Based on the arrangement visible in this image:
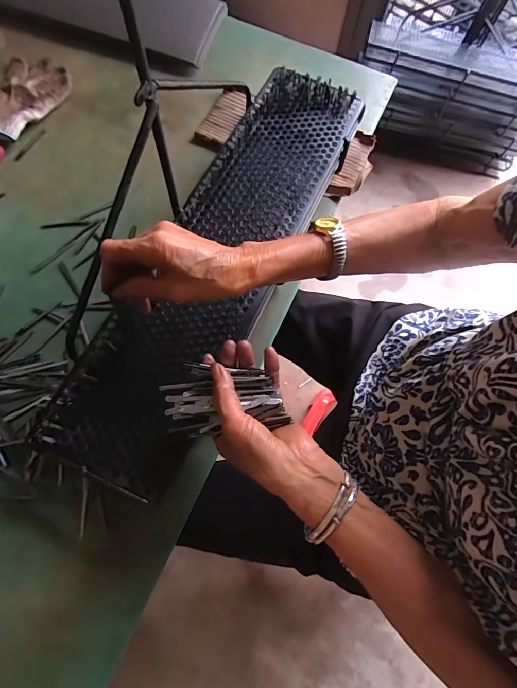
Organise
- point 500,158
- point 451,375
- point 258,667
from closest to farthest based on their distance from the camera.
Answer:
point 451,375 → point 258,667 → point 500,158

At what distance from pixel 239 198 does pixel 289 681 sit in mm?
995

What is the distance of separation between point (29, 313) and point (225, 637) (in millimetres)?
828

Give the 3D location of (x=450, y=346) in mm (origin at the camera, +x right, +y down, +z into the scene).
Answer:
(217, 3, 411)

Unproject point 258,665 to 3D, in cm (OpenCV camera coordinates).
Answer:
(-0.1, 73.3, 81.2)

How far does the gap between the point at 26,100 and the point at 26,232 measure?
246 mm

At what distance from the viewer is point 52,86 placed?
599 mm

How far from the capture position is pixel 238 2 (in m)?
1.194

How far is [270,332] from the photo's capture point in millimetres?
468

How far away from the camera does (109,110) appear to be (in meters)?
0.601

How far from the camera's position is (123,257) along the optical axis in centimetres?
30.9

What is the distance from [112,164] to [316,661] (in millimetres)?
1106

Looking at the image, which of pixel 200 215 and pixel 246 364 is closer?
pixel 246 364

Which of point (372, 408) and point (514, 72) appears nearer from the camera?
point (372, 408)

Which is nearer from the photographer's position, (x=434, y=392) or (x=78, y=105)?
(x=434, y=392)

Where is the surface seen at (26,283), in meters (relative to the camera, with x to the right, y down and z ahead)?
(-0.304, -0.078, 0.481)

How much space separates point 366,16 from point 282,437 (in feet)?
5.392

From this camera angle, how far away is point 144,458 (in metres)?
0.364

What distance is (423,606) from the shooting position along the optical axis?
10.16 inches

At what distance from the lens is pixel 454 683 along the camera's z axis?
260mm

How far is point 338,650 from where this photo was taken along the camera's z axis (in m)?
0.848

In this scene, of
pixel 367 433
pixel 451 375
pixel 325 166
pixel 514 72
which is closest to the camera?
pixel 451 375

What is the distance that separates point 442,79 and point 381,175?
32.6cm
